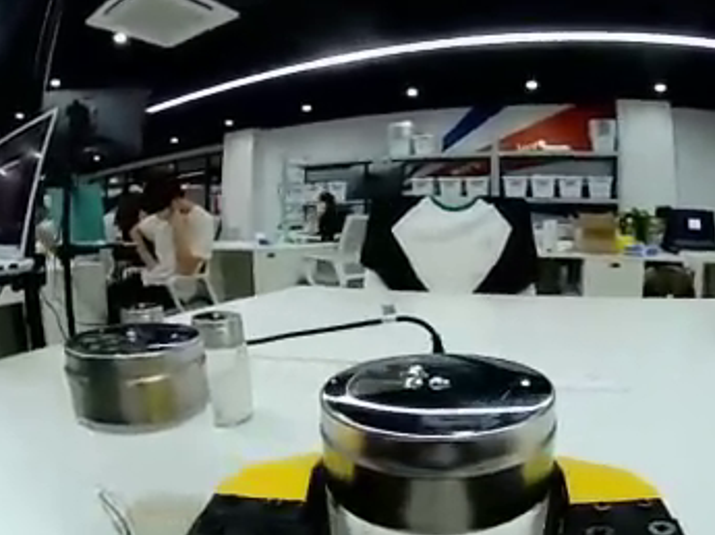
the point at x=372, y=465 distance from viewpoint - 8 centimeters
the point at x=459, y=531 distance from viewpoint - 7 centimeters
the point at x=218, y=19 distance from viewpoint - 283 centimeters
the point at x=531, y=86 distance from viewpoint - 459 centimeters
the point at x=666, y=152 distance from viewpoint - 397 centimeters
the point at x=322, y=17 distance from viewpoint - 350 centimeters
